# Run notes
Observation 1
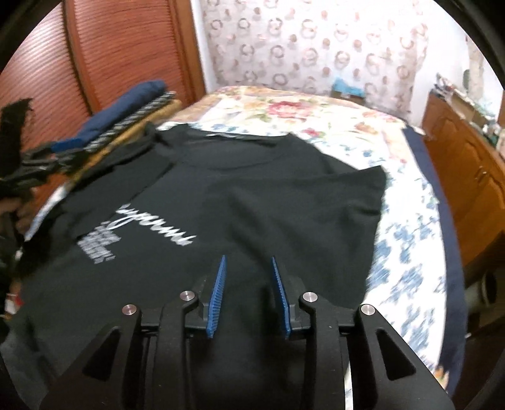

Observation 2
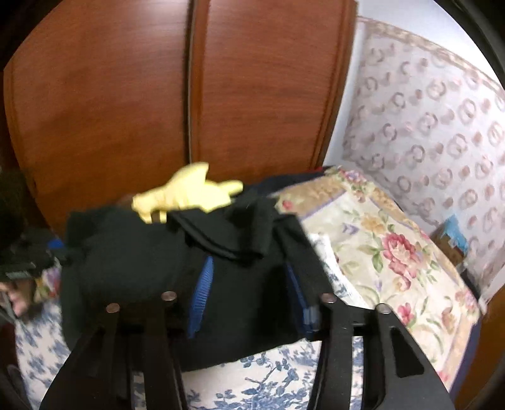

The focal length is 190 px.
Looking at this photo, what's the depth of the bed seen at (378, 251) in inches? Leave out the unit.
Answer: 27
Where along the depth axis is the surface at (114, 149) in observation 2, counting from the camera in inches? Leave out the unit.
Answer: 20
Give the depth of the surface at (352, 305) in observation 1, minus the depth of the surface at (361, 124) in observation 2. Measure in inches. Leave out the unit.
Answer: -55
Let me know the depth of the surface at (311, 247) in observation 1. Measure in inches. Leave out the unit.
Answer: 6
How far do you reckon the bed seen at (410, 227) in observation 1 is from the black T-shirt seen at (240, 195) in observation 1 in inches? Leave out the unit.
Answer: 8
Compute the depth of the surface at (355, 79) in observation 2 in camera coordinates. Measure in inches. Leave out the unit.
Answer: 53
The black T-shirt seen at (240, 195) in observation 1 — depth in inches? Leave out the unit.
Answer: 8
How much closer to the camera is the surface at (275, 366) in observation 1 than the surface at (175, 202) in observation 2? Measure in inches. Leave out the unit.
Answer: 14
